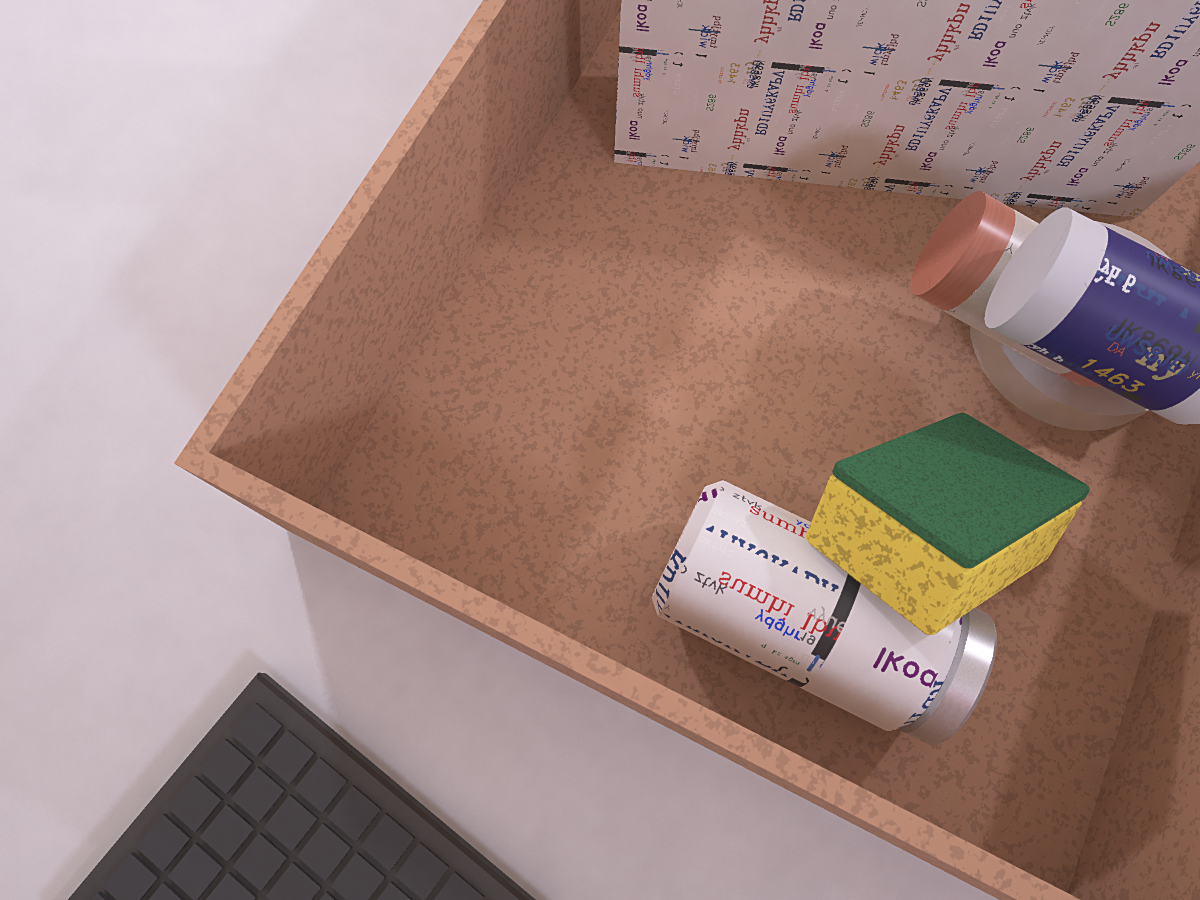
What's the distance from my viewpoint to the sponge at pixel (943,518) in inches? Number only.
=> 12.6
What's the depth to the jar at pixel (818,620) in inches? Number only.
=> 13.7
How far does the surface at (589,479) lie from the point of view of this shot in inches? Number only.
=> 16.9
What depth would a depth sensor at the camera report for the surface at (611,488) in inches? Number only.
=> 16.9
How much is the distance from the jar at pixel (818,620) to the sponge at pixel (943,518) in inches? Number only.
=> 2.5
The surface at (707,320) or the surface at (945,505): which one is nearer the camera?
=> surface at (945,505)
